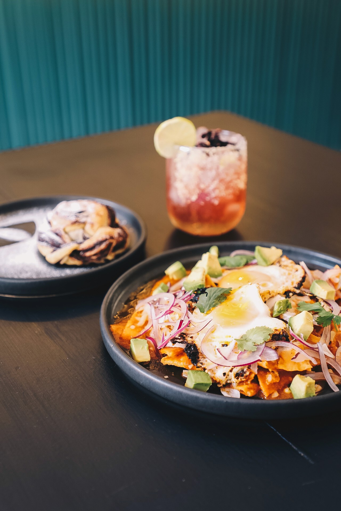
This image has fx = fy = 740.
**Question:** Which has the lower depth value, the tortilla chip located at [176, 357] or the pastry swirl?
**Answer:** tortilla chip

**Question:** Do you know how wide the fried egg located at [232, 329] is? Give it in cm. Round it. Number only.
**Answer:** 8

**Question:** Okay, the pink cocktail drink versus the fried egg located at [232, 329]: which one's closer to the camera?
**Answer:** fried egg

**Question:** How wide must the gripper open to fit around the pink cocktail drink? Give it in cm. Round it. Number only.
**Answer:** 8

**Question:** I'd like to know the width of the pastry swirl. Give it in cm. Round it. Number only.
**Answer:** 9

